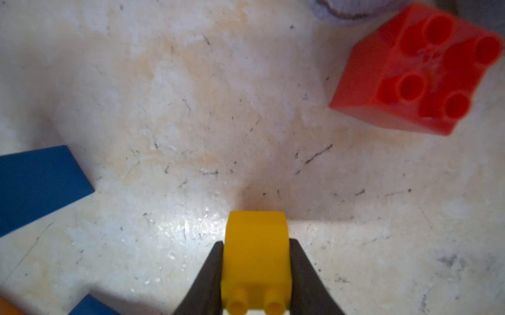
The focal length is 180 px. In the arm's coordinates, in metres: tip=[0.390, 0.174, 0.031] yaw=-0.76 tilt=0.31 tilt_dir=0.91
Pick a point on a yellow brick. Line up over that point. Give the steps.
Yellow brick: pixel (256, 253)
Spot straight below the gripper: (255, 255)
Gap right in the picture ~ 0.001 m
Gap up in the picture ~ 0.009 m
Picture right, in the arm's axes = (cos(yaw), sin(yaw)) = (cos(-0.76), sin(-0.76)) = (0.725, -0.689)
Picture up, in the arm's axes = (-sin(yaw), cos(yaw)) = (0.689, 0.725)
Move = gap right * picture right + gap up * picture up = 0.001 * (0.725, -0.689) + 0.009 * (0.689, 0.725) = (0.007, 0.006) m
Goal = tip + move = (0.390, 0.174) + (0.007, 0.006) = (0.397, 0.180) m
Distance to move = sqrt(0.007**2 + 0.006**2) = 0.009 m
Lined up before the move (within 0.02 m)? 0.009 < 0.02, so yes
